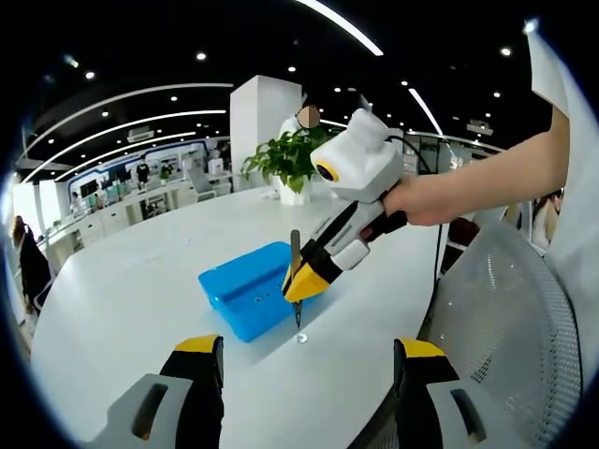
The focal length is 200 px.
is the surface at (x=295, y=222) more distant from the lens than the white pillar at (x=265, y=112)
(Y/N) N.
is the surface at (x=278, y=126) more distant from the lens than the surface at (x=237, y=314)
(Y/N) Y.
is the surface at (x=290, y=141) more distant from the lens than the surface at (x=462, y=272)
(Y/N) Y.
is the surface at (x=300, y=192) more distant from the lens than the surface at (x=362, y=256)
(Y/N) Y.
